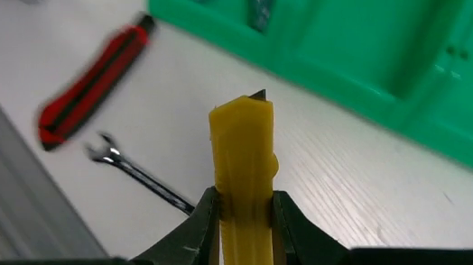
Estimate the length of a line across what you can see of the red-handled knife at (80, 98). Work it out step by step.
True span ≈ 14.8 cm
Edge pixels: (40, 138), (154, 25)
Span in the image = √((154 - 40)² + (138 - 25)²) = 161 px
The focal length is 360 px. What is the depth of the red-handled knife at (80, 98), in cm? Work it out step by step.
Depth = focal length × true span / span in the image = 360 × 14.8 / 161 = 33.1 cm
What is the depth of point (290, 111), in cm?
32.4
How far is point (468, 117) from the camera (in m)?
0.311
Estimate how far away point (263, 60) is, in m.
0.298
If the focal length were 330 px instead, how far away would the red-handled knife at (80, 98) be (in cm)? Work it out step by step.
Depth = focal length × true span / span in the image = 330 × 14.8 / 161 = 30.3 cm
